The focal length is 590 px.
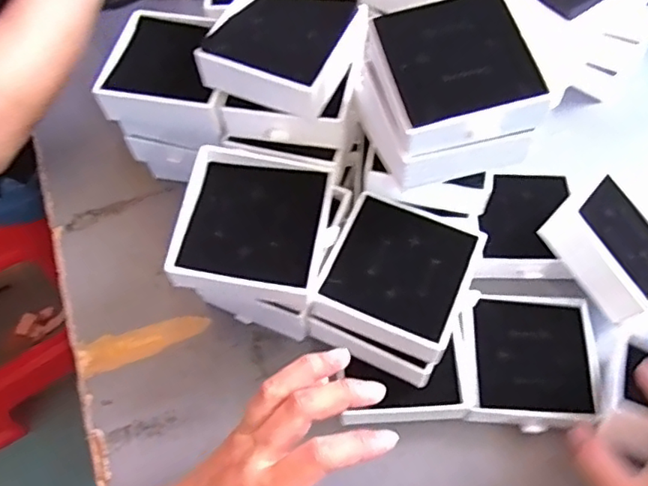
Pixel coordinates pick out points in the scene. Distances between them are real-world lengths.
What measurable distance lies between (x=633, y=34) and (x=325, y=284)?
37.5cm

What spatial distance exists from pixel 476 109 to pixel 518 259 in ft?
0.58

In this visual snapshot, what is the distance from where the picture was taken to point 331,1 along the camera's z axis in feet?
1.36

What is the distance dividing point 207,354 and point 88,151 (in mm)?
254

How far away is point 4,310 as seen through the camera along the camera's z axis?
131.6 cm

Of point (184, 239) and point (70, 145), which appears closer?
point (184, 239)

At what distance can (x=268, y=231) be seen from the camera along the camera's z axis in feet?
1.22

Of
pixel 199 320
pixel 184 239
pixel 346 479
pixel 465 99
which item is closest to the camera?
pixel 465 99

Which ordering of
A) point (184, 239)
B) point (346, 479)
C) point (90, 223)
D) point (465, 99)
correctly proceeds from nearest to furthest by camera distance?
point (465, 99)
point (184, 239)
point (346, 479)
point (90, 223)

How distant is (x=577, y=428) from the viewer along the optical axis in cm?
37.2

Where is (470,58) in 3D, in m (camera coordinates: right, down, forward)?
(0.084, -0.106, 0.335)

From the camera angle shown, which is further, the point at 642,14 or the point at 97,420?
the point at 642,14

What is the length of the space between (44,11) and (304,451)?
396 mm

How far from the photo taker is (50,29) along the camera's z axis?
18.60 inches

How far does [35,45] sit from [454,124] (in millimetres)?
337

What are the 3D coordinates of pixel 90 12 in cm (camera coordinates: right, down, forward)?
(-19.4, -19.2, 49.9)

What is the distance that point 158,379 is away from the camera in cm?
44.6

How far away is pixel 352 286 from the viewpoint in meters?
0.37

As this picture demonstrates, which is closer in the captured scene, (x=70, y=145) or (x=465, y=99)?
(x=465, y=99)

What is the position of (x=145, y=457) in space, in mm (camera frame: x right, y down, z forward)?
(-126, 152, 422)

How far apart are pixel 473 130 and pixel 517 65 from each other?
0.145 ft

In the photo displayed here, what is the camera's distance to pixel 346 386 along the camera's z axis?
31.8 cm

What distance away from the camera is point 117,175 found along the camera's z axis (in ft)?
1.79
